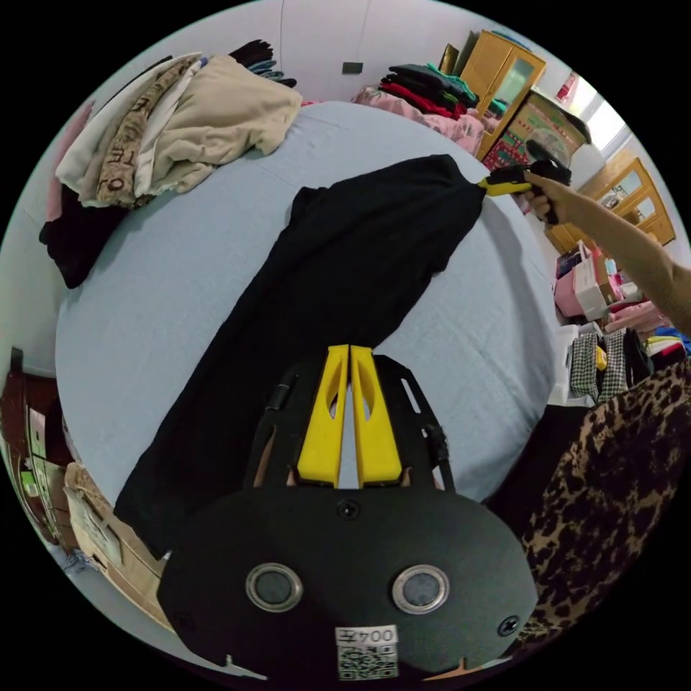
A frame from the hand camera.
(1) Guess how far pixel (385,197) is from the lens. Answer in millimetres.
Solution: Approx. 295 millimetres.
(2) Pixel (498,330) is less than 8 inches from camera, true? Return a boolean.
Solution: False
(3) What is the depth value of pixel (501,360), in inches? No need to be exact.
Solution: Approx. 11 inches.
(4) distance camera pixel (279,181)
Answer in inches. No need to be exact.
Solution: Approx. 13 inches.
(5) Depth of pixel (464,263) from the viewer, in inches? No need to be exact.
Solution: Approx. 12 inches.
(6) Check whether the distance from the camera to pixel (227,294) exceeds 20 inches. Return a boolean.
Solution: False
